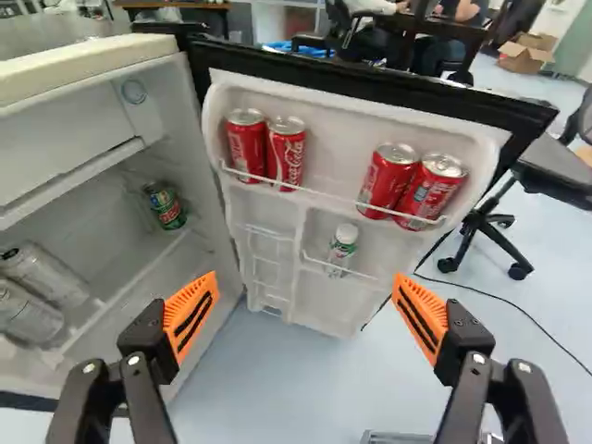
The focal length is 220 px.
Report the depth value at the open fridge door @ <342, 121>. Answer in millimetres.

309 millimetres

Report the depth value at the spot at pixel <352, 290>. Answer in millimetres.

567 millimetres

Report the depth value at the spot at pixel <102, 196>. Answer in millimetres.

582 millimetres

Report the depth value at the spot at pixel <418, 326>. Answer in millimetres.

140 millimetres

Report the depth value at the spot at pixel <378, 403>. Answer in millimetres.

677 millimetres

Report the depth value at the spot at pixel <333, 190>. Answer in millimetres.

388 millimetres

